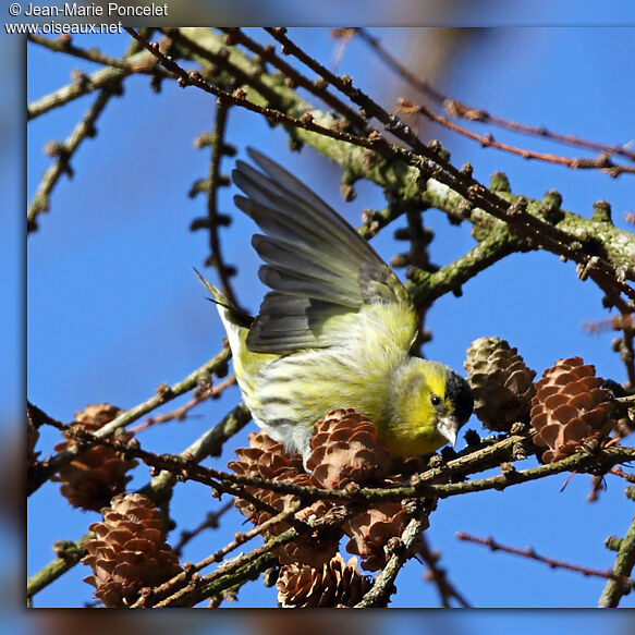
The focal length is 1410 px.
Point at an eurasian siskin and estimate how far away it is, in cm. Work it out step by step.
Pixel: (331, 328)
Edge pixels: (233, 171), (412, 454)
Span in pixels = √((412 − 233)² + (454 − 171)²) = 335 px
Real span ≈ 11.9 cm
Distance = focal length × real span ÷ span in pixels = 1410 × 11.9 ÷ 335 = 50.1 cm
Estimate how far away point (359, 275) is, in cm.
50.7
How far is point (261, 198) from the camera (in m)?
0.479
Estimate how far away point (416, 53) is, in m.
0.438
